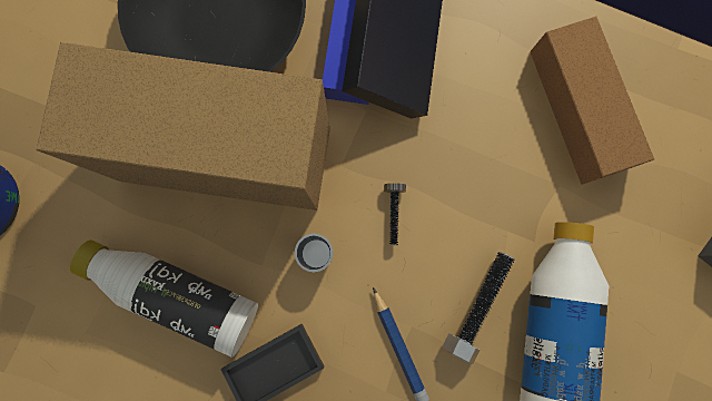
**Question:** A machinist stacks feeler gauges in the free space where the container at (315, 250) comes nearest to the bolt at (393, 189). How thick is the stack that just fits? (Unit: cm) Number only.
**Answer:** 4.8

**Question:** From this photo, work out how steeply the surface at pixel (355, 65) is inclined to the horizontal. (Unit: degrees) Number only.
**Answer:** 51

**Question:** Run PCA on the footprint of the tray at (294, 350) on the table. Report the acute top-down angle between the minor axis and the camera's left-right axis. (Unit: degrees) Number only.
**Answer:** 58

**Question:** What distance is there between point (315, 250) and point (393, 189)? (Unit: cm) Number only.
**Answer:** 8.4

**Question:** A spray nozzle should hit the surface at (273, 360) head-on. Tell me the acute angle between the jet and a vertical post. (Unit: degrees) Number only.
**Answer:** 0

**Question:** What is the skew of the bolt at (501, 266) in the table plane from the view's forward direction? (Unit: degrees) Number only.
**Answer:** 24

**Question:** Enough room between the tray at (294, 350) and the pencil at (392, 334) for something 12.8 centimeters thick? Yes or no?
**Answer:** No

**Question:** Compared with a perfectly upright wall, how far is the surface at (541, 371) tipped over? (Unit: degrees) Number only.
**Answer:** 38

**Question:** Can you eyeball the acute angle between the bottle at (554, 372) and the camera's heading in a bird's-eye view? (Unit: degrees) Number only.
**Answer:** 4

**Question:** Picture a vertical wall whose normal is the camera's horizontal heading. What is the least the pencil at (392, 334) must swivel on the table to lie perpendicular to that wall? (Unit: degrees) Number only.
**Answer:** 28

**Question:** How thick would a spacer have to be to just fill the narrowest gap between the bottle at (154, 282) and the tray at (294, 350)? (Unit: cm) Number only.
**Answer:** 0.6

